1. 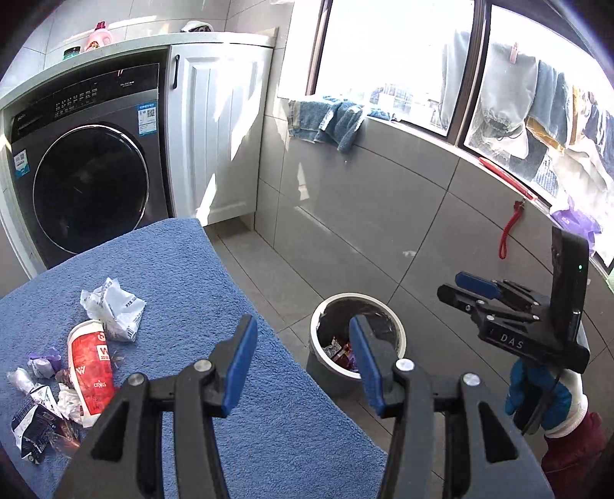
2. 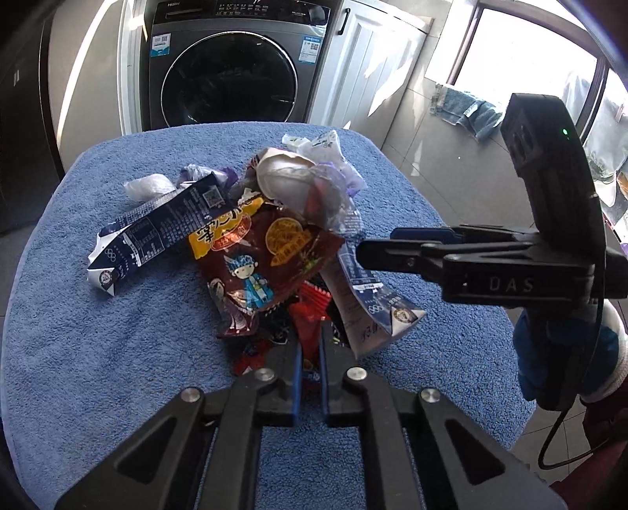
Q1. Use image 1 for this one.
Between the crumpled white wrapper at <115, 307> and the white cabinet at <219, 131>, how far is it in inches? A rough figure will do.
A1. 31 inches.

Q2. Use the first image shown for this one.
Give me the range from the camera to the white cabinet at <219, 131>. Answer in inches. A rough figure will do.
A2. 30 inches.

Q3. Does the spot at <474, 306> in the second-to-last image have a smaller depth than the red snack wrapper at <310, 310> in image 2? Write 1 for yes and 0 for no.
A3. 0

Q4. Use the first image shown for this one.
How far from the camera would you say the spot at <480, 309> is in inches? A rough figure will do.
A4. 6 inches.

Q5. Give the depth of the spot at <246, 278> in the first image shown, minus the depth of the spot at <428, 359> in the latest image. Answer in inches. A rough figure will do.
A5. 31 inches.

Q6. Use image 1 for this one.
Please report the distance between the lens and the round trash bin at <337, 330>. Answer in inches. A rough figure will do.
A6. 27 inches.

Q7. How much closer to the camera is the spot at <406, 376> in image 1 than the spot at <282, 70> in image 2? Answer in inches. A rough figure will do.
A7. 21 inches.

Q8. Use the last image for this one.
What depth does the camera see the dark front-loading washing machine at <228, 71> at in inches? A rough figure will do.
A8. 22 inches.

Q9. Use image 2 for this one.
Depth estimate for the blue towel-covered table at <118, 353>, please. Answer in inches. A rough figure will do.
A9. 5 inches.

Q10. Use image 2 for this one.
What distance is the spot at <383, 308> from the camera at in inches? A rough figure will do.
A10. 6 inches.

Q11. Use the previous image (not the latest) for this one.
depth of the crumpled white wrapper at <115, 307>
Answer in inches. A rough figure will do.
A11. 9 inches.

